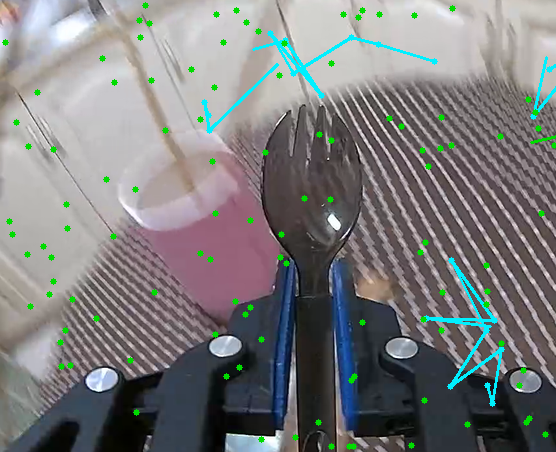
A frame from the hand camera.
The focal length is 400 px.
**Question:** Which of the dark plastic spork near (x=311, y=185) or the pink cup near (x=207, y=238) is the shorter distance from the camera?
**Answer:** The dark plastic spork.

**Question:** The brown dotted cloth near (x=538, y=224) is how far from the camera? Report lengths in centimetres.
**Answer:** 24.4 cm.

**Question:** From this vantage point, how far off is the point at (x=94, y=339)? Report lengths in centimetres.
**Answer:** 30.2 cm.

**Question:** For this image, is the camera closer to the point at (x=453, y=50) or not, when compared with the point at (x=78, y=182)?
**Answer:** Yes.

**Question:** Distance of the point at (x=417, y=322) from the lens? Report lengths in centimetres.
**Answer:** 23.3 cm.

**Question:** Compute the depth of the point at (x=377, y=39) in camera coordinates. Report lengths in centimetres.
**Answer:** 87.3 cm.

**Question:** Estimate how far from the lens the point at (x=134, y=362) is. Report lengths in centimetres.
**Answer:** 27.5 cm.

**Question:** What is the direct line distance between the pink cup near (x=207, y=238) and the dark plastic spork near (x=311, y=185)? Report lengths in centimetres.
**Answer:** 9.1 cm.

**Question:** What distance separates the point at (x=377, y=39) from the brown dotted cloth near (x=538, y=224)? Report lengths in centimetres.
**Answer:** 77.5 cm.

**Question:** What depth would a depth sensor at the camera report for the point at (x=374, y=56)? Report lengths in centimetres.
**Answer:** 92.0 cm.

